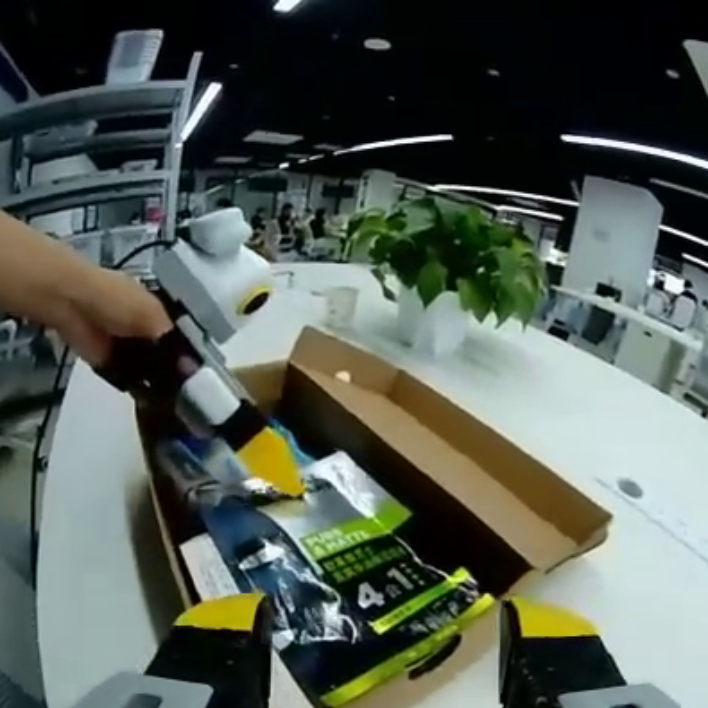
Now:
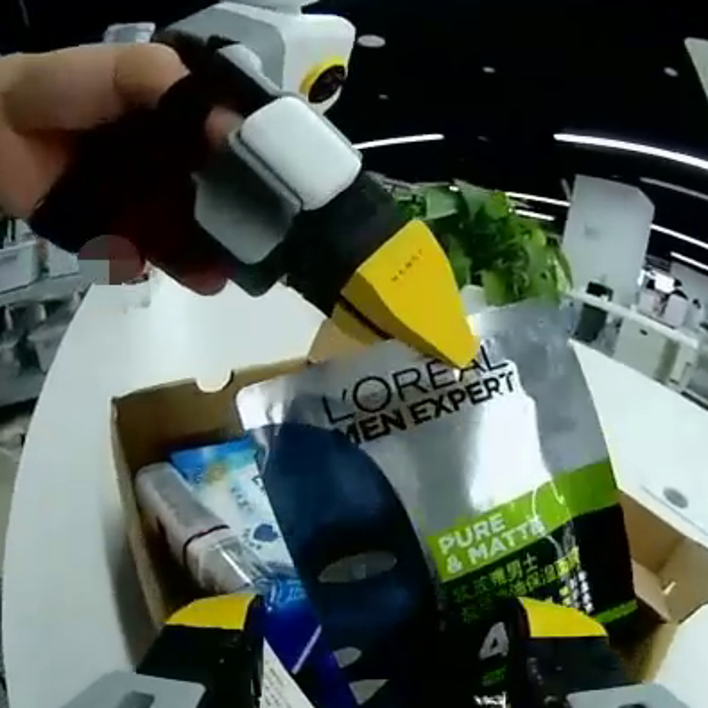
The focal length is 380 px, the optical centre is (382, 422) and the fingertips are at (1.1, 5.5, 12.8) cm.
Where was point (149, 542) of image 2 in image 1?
[160, 494]
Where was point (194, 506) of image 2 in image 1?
[195, 468]
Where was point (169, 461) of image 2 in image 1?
[178, 437]
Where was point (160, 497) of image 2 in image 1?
[170, 461]
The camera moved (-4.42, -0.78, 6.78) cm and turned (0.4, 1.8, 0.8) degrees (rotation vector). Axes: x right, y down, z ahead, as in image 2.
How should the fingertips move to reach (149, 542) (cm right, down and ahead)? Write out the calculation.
Match in image 1: (160, 494)
Lens distortion: too large to triangulate
Depth ≈ 17.7 cm
Right of the camera ≈ -13.1 cm
Down from the camera ≈ 6.7 cm
From the fingertips = (right, down, depth) - fingertips = (-13.1, 6.7, 17.7) - (1.1, 5.5, 12.8) = (-14.2, 1.2, 4.9) cm
Between the fingers? no
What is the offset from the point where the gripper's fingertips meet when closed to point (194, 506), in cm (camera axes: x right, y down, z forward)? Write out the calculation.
Match in image 1: (195, 468)
Lens distortion: too large to triangulate
Depth ≈ 17.8 cm
Right of the camera ≈ -9.8 cm
Down from the camera ≈ 4.4 cm
From the fingertips = (right, down, depth) - fingertips = (-9.8, 4.4, 17.8) - (1.1, 5.5, 12.8) = (-10.9, -1.1, 5.0) cm
Between the fingers? no
